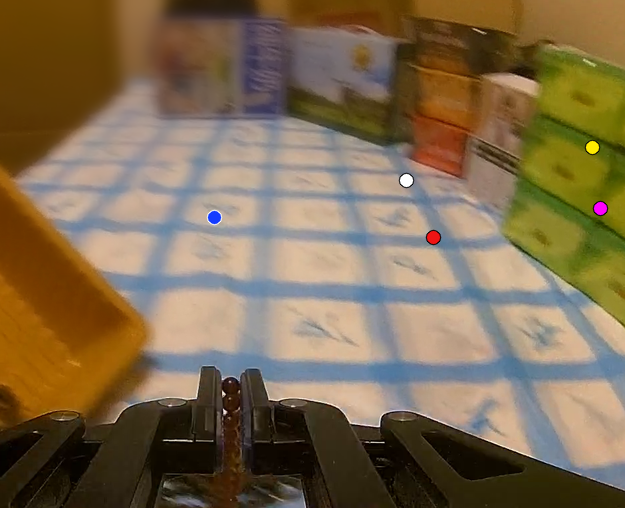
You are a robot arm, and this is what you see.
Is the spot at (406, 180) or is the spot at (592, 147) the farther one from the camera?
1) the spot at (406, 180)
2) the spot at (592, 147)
1) the spot at (406, 180)

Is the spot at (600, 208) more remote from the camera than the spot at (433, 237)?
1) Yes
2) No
2) No

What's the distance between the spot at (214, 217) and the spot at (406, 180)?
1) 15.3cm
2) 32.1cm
2) 32.1cm

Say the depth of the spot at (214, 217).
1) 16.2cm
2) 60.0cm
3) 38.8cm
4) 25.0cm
2) 60.0cm

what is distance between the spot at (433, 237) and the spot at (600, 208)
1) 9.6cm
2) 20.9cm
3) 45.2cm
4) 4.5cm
2) 20.9cm

